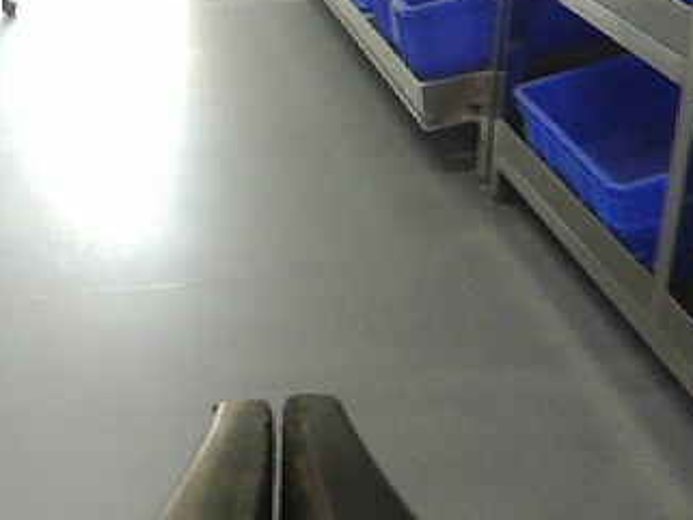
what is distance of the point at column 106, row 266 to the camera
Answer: 7 ft
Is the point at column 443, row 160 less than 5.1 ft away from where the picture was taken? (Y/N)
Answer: N
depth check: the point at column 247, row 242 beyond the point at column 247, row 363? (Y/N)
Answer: Y
